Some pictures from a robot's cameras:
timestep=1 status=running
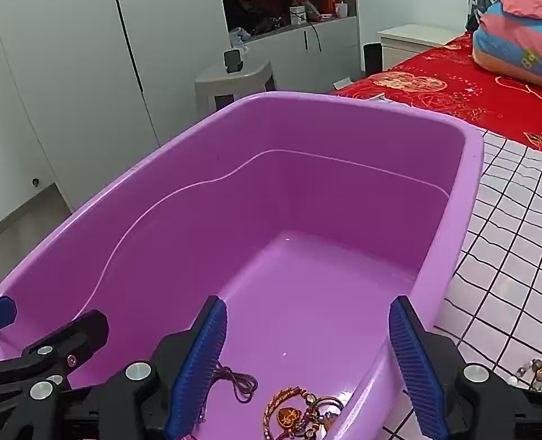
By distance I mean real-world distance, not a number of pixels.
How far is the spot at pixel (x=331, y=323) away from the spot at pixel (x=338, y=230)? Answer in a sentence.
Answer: The estimated distance from the spot at pixel (x=338, y=230) to the spot at pixel (x=331, y=323) is 11.3 cm.
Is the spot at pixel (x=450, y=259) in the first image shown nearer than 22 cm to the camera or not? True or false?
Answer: true
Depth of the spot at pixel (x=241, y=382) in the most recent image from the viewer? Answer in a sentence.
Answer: The depth at the spot at pixel (x=241, y=382) in the most recent image is 30.7 cm.
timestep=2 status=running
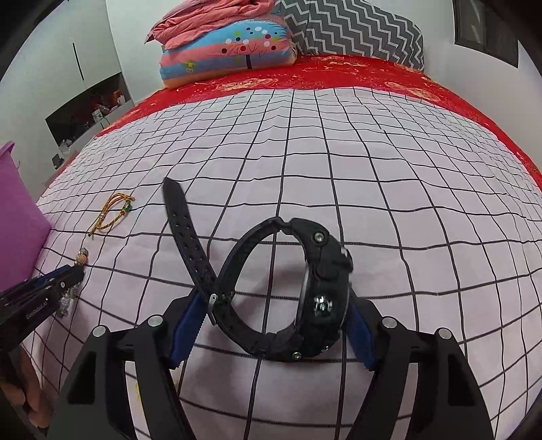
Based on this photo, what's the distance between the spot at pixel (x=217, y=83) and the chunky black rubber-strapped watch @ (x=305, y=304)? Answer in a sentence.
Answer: The estimated distance from the chunky black rubber-strapped watch @ (x=305, y=304) to the spot at pixel (x=217, y=83) is 83.3 cm.
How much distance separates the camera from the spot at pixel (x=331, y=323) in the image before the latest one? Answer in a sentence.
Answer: The depth of the spot at pixel (x=331, y=323) in the image before the latest one is 34.1 cm.
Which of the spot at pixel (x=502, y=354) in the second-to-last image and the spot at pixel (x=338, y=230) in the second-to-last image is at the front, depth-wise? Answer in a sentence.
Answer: Looking at the spot at pixel (x=502, y=354) in the second-to-last image and the spot at pixel (x=338, y=230) in the second-to-last image, what sits nearer the lens is the spot at pixel (x=502, y=354) in the second-to-last image.
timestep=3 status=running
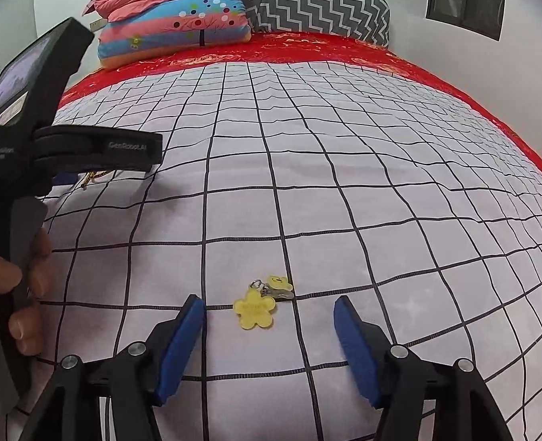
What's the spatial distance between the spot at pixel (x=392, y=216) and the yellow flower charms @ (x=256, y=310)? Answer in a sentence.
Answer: The yellow flower charms @ (x=256, y=310) lie at a distance from the spot at pixel (x=392, y=216) of about 11.0 cm.
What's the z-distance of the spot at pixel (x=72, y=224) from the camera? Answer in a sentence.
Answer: From the viewpoint of this photo, the spot at pixel (x=72, y=224) is 14.4 cm away.
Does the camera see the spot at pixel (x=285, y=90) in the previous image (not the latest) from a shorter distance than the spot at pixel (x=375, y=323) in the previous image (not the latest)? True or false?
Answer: false
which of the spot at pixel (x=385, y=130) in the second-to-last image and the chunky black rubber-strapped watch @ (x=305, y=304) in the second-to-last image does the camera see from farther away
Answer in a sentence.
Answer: Of the spot at pixel (x=385, y=130) in the second-to-last image and the chunky black rubber-strapped watch @ (x=305, y=304) in the second-to-last image, the camera is farther from the spot at pixel (x=385, y=130) in the second-to-last image.
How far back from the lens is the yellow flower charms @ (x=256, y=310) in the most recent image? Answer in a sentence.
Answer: The depth of the yellow flower charms @ (x=256, y=310) in the most recent image is 10.9 cm.
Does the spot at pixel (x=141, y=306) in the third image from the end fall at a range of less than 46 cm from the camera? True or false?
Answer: true
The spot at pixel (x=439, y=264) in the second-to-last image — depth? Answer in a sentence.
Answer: From the lens, the spot at pixel (x=439, y=264) in the second-to-last image is about 11.6 cm away.
